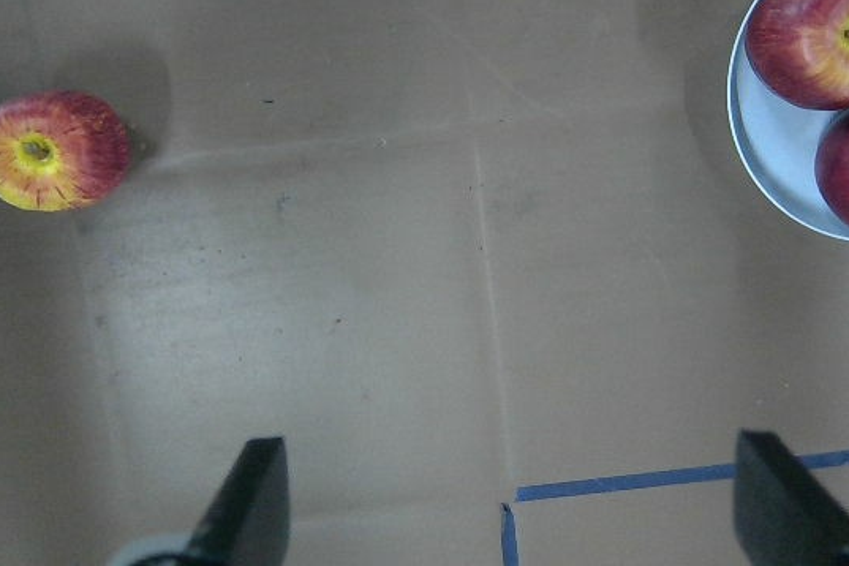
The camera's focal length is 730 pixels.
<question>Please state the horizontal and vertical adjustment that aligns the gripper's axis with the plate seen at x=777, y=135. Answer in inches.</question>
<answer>right by 7.1, then up by 2.5</answer>
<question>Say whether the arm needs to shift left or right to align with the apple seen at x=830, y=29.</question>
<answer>right</answer>
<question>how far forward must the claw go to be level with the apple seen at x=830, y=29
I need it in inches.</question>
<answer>8.5</answer>
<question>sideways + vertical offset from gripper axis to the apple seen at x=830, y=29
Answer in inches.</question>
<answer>right by 7.0, then up by 4.6</answer>
